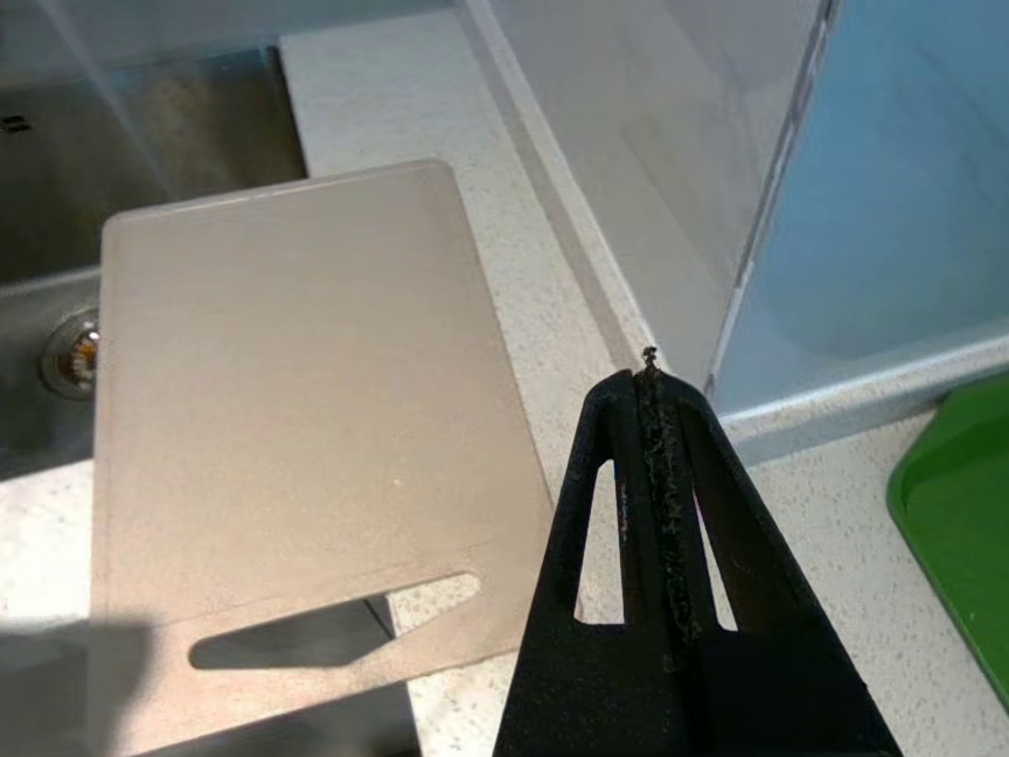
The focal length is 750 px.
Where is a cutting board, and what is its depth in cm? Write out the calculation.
Pixel: (321, 474)
Opposite edges: (95, 490), (523, 411)
Size in the image = sqrt((523 - 95)^2 + (490 - 411)^2) = 435 px
Actual size: about 25.2 cm
Distance = focal length * actual size / size in the image = 750 * 25.2 / 435 = 43.4 cm
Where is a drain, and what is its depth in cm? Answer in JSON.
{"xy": [68, 360], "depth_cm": 72.1}
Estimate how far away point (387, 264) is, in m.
0.518
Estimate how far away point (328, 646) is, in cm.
40.8
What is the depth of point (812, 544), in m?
0.425
